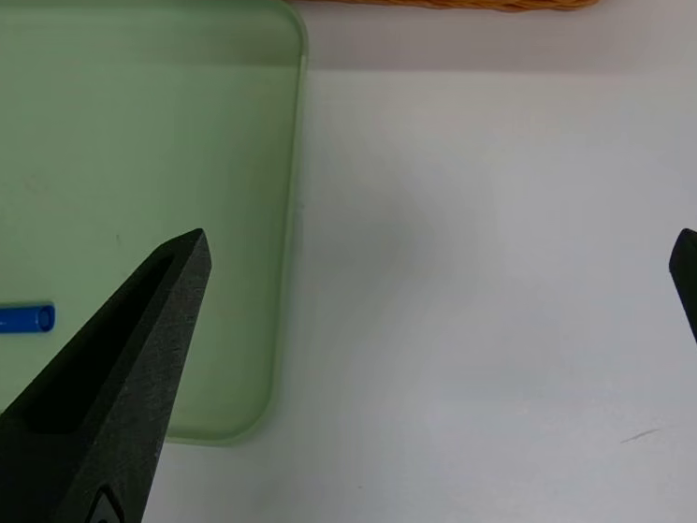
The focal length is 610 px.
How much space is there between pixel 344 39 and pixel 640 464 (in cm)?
30.0

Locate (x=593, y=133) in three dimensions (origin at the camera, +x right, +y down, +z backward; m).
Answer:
(0.144, -0.075, -0.348)

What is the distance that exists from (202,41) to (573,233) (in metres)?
0.26

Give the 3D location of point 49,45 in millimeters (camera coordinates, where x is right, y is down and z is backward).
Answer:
(-193, -140, -407)

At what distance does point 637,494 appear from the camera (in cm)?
30.9

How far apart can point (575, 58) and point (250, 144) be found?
0.665ft

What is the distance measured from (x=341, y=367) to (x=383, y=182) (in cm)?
11.0

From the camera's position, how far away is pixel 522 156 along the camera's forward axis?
352 millimetres

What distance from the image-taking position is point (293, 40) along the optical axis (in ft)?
1.26

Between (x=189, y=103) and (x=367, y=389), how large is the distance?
20.7 centimetres

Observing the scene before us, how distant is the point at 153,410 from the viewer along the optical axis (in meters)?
0.09

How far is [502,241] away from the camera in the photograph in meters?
0.34

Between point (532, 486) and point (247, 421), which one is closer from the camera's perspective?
point (532, 486)

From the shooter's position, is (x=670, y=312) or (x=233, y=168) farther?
(x=233, y=168)

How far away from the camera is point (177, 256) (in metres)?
0.11

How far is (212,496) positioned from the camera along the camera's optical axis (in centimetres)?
34.1

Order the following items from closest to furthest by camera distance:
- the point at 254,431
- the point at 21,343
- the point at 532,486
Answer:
the point at 532,486, the point at 254,431, the point at 21,343

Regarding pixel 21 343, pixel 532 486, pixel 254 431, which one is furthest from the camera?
pixel 21 343

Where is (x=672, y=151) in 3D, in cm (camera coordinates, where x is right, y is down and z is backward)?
(18.7, -6.4, -34.0)

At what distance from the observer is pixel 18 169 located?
0.39 m

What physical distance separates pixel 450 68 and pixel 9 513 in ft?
1.15

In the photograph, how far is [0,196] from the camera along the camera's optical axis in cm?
39.2

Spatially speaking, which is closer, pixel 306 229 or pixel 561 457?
pixel 561 457
